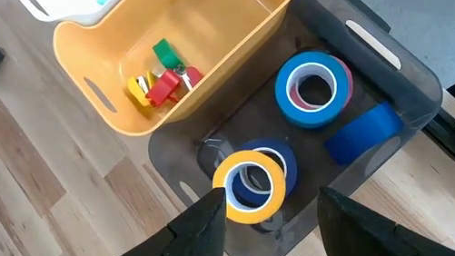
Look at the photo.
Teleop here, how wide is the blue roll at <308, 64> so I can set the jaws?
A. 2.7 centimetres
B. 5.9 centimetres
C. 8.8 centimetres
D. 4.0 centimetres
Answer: B.
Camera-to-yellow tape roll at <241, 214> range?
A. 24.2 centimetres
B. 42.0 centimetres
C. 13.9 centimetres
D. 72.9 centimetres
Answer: A.
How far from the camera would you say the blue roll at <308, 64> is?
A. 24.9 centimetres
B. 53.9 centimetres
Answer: A.
